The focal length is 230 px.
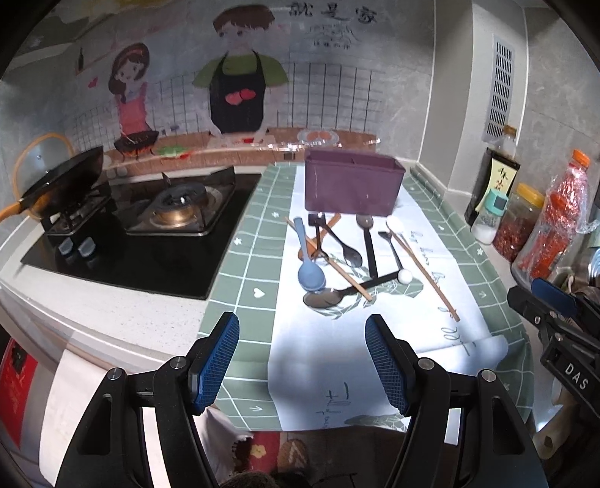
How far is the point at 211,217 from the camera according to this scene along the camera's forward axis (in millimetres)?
413

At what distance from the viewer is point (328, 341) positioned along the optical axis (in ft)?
0.787

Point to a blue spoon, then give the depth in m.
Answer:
(311, 273), 0.316 m

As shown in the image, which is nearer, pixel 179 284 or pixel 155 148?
pixel 179 284

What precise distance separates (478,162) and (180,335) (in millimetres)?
682

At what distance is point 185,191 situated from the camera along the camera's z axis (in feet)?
1.446

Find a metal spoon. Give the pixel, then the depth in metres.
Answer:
(324, 298), 0.283 metres

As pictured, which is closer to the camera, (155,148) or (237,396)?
(237,396)

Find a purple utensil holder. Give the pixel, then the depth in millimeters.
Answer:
(353, 186), 415 millimeters

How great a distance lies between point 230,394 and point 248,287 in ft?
0.457

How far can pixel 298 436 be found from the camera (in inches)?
27.68

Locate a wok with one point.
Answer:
[61,182]

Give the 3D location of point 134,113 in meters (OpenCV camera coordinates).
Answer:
(-0.551, -0.444, 0.544)

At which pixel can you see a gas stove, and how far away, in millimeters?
[179,214], 408 millimeters

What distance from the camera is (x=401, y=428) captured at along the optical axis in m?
0.242

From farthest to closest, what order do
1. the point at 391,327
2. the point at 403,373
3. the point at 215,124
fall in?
the point at 215,124 > the point at 391,327 > the point at 403,373

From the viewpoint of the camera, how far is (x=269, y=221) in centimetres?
42.0

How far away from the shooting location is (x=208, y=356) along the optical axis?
2.95 inches

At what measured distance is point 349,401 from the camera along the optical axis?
0.210 m

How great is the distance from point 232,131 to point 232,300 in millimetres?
534

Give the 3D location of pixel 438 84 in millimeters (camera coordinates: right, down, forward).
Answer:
(375, -441, 441)

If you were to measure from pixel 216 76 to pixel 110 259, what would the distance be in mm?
541
